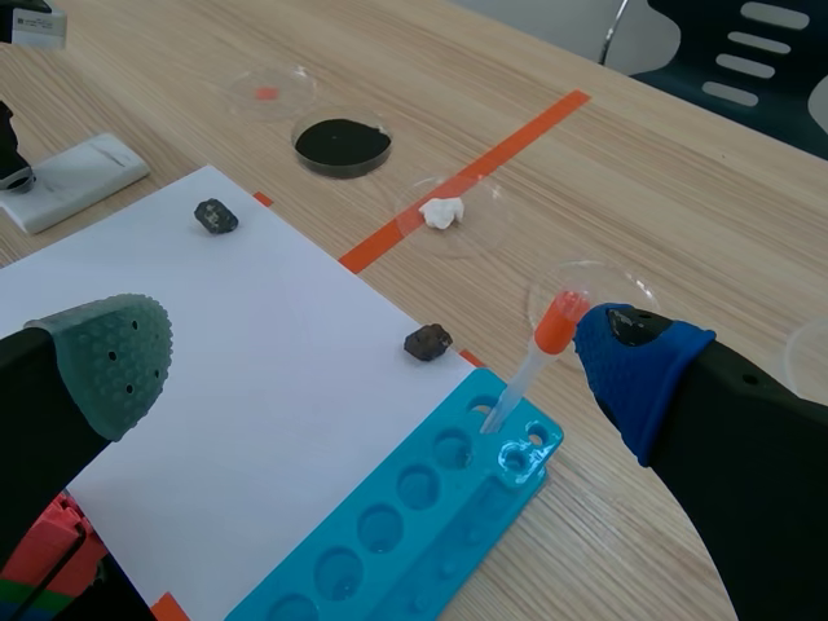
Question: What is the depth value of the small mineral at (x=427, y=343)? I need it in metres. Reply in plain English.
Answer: The range from the camera to the small mineral at (x=427, y=343) is 0.309 m.

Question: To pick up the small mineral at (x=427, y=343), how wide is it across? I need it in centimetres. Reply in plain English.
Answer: A grasp on the small mineral at (x=427, y=343) requires a jaw opening of about 2.6 cm.

